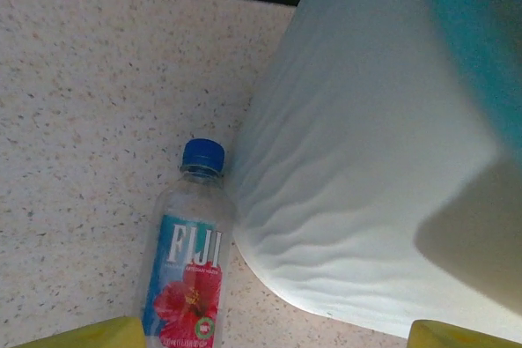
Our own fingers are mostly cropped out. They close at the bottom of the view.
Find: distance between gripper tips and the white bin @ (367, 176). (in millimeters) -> 53 millimeters
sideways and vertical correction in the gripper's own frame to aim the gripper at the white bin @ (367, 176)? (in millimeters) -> right: 27 millimeters, up: 36 millimeters
